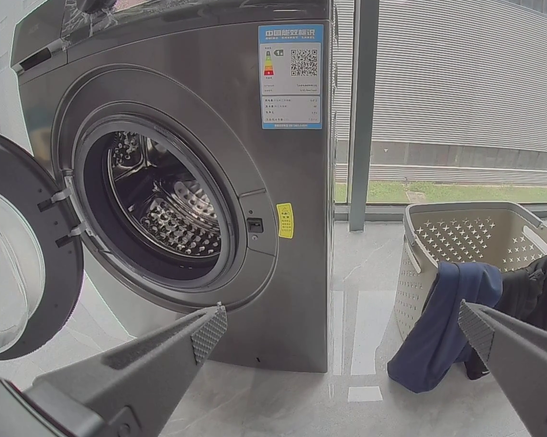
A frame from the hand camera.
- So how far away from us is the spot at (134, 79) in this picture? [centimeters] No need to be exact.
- 28 centimeters.
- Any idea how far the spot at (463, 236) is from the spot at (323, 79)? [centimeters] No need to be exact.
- 63 centimeters.
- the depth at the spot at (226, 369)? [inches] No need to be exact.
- 25 inches.
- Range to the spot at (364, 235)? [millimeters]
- 1037 millimeters.
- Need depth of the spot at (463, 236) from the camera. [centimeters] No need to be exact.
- 57 centimeters.
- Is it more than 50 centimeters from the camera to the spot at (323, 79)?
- No.
